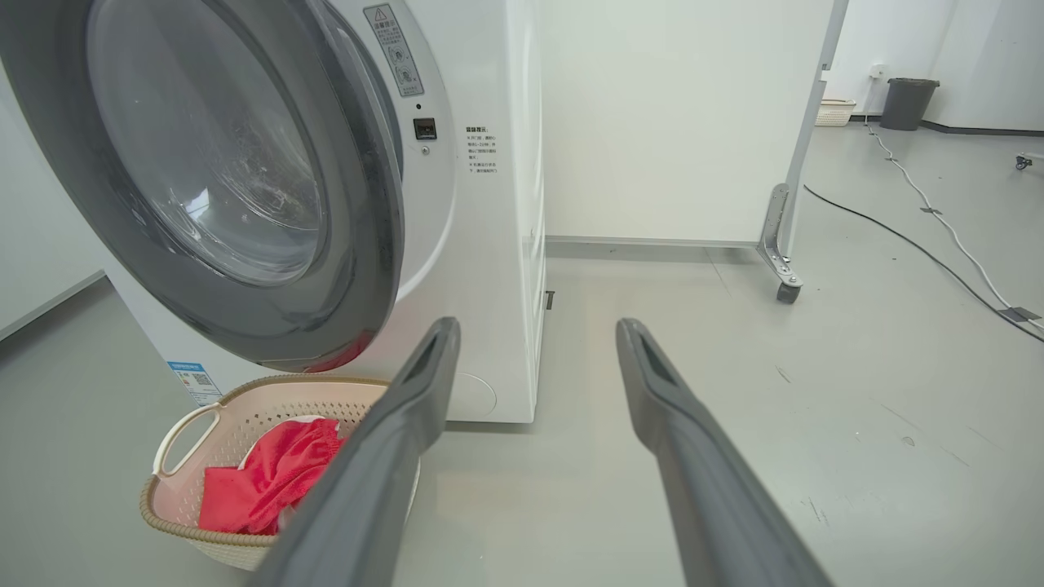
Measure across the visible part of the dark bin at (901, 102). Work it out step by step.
Actual size: about 24.2 cm
Endpoints: (886, 99), (926, 108)
Size in pixels = sqrt((926 - 886)^2 + (108 - 99)^2) = 41 px
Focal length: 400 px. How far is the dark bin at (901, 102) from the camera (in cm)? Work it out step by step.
Distance from the camera = focal length * actual size / size in pixels = 400 * 24.2 / 41 = 236.1 cm
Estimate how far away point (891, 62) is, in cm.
242.2
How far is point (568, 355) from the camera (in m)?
0.797
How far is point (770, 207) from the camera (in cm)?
94.7
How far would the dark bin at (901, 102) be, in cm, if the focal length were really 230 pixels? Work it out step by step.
Distance from the camera = focal length * actual size / size in pixels = 230 * 24.2 / 41 = 135.8 cm
